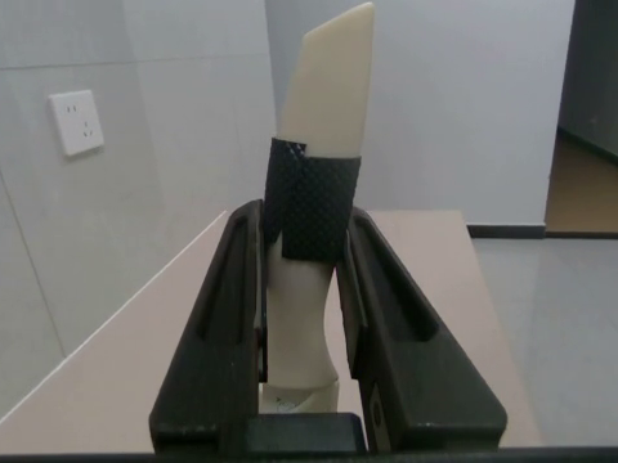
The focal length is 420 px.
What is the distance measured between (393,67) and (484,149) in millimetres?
581

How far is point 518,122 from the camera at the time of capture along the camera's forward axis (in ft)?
6.522

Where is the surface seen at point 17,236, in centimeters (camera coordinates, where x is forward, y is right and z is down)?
(46.1, -34.5, 0.5)

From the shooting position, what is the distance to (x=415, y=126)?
6.469ft

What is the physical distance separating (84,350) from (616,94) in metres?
3.870

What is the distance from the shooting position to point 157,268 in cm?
78.4

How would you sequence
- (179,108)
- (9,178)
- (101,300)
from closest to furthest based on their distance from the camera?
(9,178)
(101,300)
(179,108)

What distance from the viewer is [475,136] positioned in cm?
200.2

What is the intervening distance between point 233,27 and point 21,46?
73.5 centimetres

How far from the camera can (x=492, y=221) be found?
7.130 feet

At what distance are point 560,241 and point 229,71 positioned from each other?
2.036 m

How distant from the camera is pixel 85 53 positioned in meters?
0.562

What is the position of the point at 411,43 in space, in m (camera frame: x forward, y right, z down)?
(1.833, 0.428, -0.801)

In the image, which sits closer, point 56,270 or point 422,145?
point 56,270

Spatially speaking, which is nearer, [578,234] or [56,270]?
[56,270]

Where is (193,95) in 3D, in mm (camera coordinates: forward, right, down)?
(897, -253, -297)

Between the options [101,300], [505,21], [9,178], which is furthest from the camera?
[505,21]

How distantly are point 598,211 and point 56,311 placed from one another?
2847mm

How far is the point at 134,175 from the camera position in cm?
70.0

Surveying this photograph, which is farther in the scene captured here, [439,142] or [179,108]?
[439,142]

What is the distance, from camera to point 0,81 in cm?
43.6

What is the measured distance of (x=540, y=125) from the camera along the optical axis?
6.548 ft

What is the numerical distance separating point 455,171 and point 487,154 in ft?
0.519
